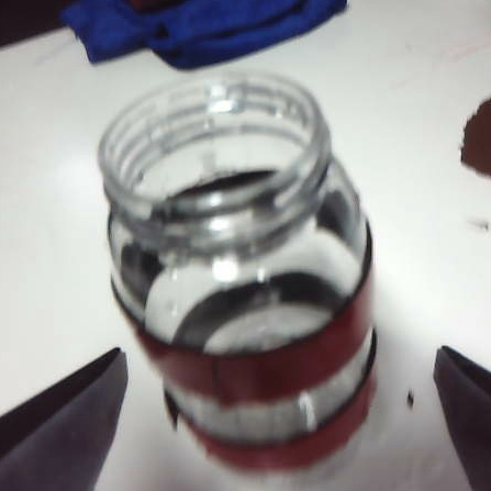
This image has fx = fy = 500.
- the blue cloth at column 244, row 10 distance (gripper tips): 35.8 centimetres
